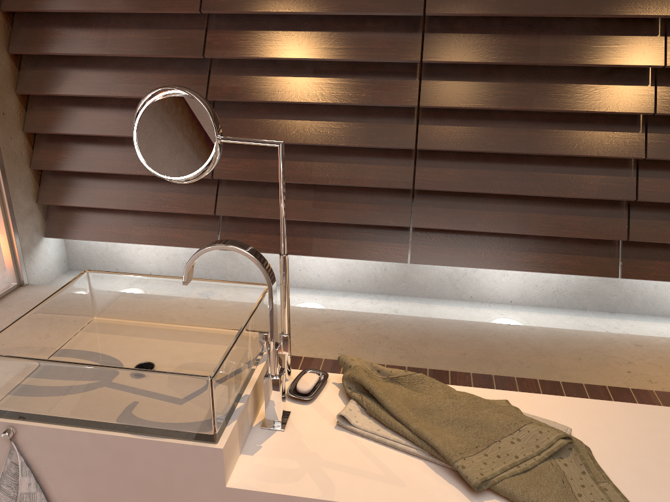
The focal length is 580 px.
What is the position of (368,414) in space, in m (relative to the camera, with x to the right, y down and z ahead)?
(0.06, 0.31, 1.10)

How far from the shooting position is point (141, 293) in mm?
1233

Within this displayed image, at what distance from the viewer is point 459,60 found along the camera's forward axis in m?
2.47

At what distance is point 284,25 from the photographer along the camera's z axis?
261 centimetres

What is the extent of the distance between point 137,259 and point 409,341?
5.48 feet

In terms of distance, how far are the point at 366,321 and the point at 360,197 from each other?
0.60 metres

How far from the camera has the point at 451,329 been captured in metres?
2.64

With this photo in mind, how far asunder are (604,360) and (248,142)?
6.50 feet

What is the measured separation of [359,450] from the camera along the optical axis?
102cm

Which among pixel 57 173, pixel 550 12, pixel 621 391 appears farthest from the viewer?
pixel 57 173

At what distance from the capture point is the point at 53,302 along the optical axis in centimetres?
113

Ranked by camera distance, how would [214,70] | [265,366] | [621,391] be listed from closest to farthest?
[265,366]
[621,391]
[214,70]

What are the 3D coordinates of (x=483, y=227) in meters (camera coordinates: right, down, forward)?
(0.70, -0.11, 2.73)

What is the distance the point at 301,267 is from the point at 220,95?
3.28ft

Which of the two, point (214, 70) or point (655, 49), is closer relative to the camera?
point (655, 49)

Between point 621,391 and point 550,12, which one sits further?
point 550,12

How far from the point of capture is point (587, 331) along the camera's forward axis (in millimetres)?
2646

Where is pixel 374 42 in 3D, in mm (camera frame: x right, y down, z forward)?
(173, -913, 2534)

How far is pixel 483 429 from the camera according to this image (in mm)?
1023

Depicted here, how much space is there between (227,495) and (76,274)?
2.74 m

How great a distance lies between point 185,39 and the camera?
2.66 metres

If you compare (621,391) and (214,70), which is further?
(214,70)

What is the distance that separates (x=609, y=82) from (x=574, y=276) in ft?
3.16
